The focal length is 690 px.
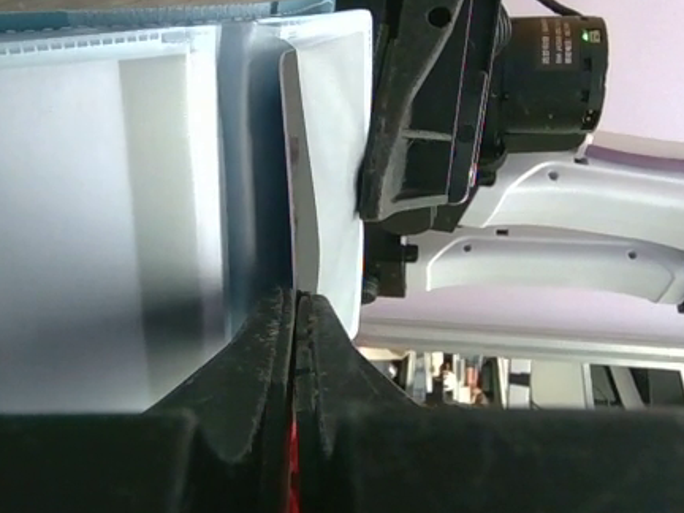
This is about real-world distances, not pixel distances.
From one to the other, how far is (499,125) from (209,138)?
0.23 meters

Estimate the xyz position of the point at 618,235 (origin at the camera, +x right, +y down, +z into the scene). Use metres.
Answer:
(0.169, -0.014, 0.430)

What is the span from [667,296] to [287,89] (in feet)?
1.36

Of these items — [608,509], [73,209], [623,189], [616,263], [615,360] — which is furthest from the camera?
[615,360]

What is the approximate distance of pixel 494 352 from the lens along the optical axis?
0.89 m

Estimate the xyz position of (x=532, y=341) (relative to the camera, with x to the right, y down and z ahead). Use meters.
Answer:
(0.238, 0.105, 0.881)

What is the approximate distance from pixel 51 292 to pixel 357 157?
9.0 cm

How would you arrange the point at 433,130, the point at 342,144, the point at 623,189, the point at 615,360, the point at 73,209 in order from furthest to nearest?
the point at 615,360 → the point at 623,189 → the point at 433,130 → the point at 342,144 → the point at 73,209

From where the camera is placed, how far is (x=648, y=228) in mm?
422

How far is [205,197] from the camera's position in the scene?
5.35 inches

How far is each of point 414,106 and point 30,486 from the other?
22.7 cm

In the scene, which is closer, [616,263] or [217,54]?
[217,54]

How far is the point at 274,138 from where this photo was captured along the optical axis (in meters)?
0.14

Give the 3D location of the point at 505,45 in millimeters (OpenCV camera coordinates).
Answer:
(75, -98, 315)

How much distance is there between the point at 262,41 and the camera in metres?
0.14

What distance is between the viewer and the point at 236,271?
15.0 cm

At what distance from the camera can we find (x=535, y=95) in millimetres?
320

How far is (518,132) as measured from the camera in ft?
1.13

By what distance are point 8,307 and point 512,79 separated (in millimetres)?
261

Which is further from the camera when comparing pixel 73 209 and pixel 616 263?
pixel 616 263

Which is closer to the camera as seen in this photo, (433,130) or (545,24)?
(433,130)

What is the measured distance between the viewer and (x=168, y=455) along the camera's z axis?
3.4 centimetres

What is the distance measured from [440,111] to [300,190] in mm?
110
